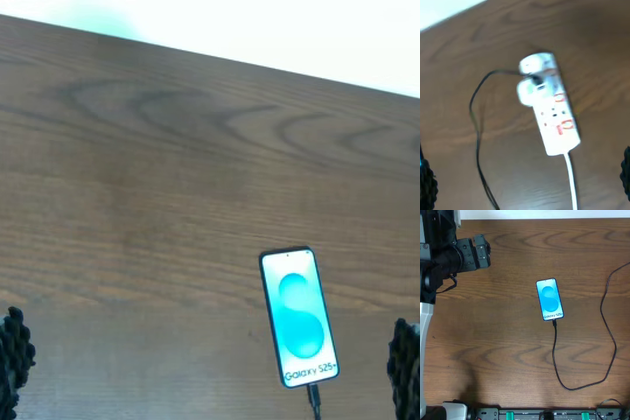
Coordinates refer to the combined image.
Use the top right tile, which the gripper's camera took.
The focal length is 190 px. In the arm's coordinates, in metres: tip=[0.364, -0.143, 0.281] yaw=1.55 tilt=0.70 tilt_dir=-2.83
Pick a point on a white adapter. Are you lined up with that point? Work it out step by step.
White adapter: at (532, 87)
Spot straight below the gripper: (562, 155)
Offset right in the image: about -0.046 m
Offset up in the image: about 0.121 m
Image right, in the arm's axes = (cos(yaw), sin(yaw)) = (cos(1.55), sin(1.55)) = (0.021, 1.000)
Image up, in the arm's axes = (-sin(yaw), cos(yaw)) = (-1.000, 0.021)
Move = offset right * image right + offset up * image up = -0.046 * (0.021, 1.000) + 0.121 * (-1.000, 0.021) = (-0.122, -0.043) m
New position = tip + move = (0.364, -0.143) + (-0.122, -0.043) = (0.242, -0.186) m
Length of the move = sqrt((-0.122)^2 + (-0.043)^2) = 0.129 m
Lined up (within 0.02 m)? 0.129 >= 0.02, so no
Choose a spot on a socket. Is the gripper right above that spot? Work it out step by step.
Socket: at (552, 117)
Spot straight below the gripper: (562, 155)
Offset right in the image: about -0.014 m
Offset up in the image: about 0.072 m
Image right, in the arm's axes = (cos(yaw), sin(yaw)) = (cos(1.55), sin(1.55)) = (0.021, 1.000)
Image up, in the arm's axes = (-sin(yaw), cos(yaw)) = (-1.000, 0.021)
Move = offset right * image right + offset up * image up = -0.014 * (0.021, 1.000) + 0.072 * (-1.000, 0.021) = (-0.072, -0.012) m
New position = tip + move = (0.364, -0.143) + (-0.072, -0.012) = (0.292, -0.155) m
Length of the move = sqrt((-0.072)^2 + (-0.012)^2) = 0.073 m
Lined up (within 0.02 m)? 0.073 >= 0.02, so no
